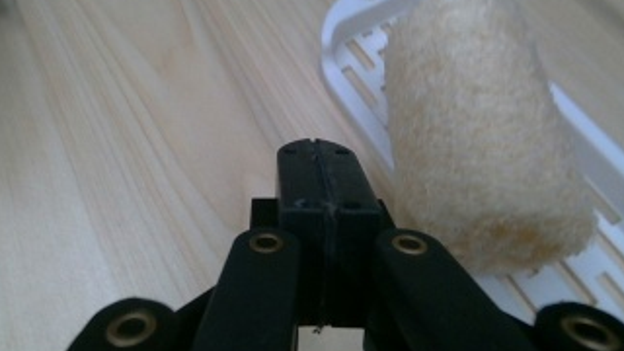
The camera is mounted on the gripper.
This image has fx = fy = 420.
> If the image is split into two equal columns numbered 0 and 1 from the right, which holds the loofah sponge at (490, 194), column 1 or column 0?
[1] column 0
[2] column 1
1
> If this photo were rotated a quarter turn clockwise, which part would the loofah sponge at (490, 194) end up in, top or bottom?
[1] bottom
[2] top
1
